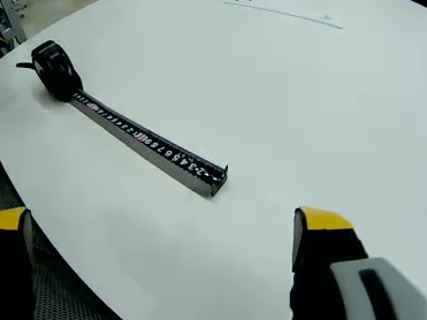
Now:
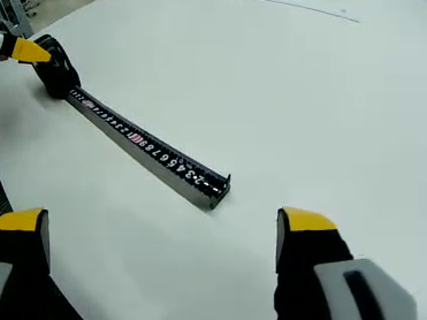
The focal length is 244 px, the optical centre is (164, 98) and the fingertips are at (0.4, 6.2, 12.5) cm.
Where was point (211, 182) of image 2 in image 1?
[211, 173]
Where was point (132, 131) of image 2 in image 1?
[137, 131]
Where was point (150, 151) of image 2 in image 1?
[155, 148]
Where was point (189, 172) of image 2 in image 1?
[191, 164]
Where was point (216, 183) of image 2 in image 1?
[216, 173]
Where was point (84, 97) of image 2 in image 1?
[88, 100]
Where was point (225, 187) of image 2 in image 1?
[223, 176]
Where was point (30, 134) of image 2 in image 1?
[36, 134]
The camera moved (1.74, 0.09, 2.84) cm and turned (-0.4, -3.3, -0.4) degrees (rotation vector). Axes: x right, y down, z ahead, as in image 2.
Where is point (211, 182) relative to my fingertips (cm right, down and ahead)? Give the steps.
Match in image 1: (211, 173)
Lens distortion: small
Corrected for the turn = (211, 173) rotated by (0.4, 3.3, 0.4) degrees = (225, 172)
Disparity in x = 225 - 211 = 14 px
Pixels from centre = 225 - 164 = 61 px
Depth = (focal length * move right - pixels from centre * move ahead) / disparity = (244 * 1.74 - 61 * 2.84) / 14 = (424.56 - 173.24) / 14 = 251.32 / 14 = 18.0 cm
Right of the camera: about 3.7 cm
Down from the camera: about 6.6 cm
Offset = (right, down, depth) - fingertips = (3.7, 6.6, 18.0) - (0.4, 6.2, 12.5) = (3.3, 0.4, 5.5) cm
Between the fingers? no
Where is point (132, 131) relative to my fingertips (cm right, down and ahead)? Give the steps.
Match in image 1: (137, 131)
Lens distortion: small
Corrected for the turn = (137, 131) rotated by (0.4, 3.3, 0.4) degrees = (151, 129)
Disparity in x = 151 - 132 = 19 px
Pixels from centre = 151 - 164 = -13 px
Depth = (focal length * move right - pixels from centre * move ahead) / disparity = (244 * 1.74 - (-13) * 2.84) / 19 = (424.56 - (-36.92)) / 19 = 461.48 / 19 = 24.3 cm
Right of the camera = (x - centre x) * depth / focal length = (132 - 164) * 24.3 / 244 = -3.2 cm
Down from the camera = (y - centre y) * depth / focal length = (131 - 98) * 24.3 / 244 = 3.3 cm
Offset = (right, down, depth) - fingertips = (-3.2, 3.3, 24.3) - (0.4, 6.2, 12.5) = (-3.6, -2.9, 11.8) cm
Between the fingers? no
